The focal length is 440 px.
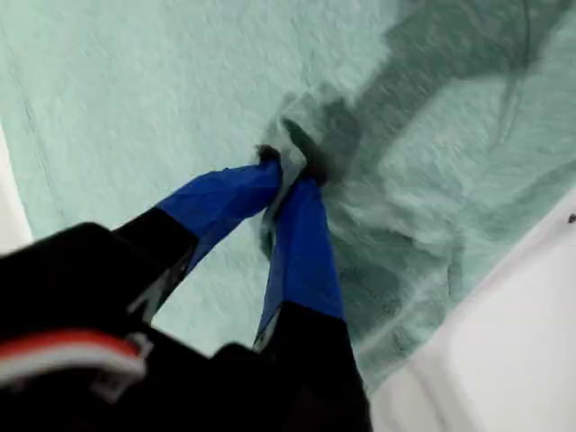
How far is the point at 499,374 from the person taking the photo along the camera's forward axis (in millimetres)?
200

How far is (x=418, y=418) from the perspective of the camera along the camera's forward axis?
224 mm

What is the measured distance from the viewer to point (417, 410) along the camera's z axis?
0.729 ft

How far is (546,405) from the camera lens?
19.5 cm

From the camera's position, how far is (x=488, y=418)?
208 millimetres

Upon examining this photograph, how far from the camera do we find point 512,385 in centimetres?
19.9

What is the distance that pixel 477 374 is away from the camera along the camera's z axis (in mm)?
204

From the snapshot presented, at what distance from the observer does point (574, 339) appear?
0.183 meters

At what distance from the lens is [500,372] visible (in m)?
0.199
